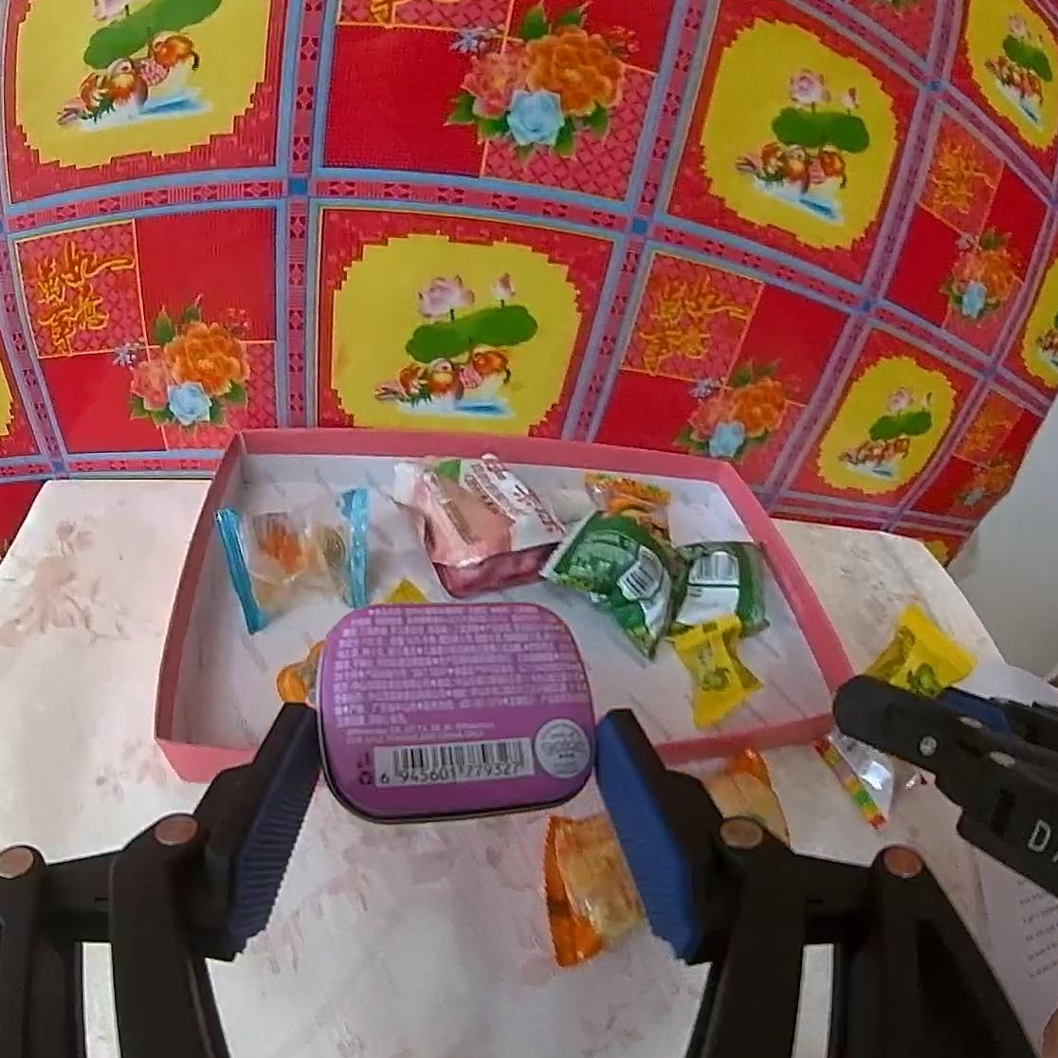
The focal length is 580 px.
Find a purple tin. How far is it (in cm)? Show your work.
Position in the image: (453, 708)
Edge pixels: (317, 717), (594, 705)
Apparent size = sqrt((594 - 317)**2 + (717 - 705)**2) = 277 px
Actual size ~ 5.8 cm
Depth = focal length * actual size / apparent size = 580 * 5.8 / 277 = 12.1 cm
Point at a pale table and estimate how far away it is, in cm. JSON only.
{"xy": [384, 1008], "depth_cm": 13.8}
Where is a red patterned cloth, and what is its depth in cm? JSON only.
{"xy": [478, 157], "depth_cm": 19.2}
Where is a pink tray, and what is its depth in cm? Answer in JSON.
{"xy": [724, 744], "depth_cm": 19.0}
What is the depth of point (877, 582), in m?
0.309
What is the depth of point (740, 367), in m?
0.271
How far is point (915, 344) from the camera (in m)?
0.251
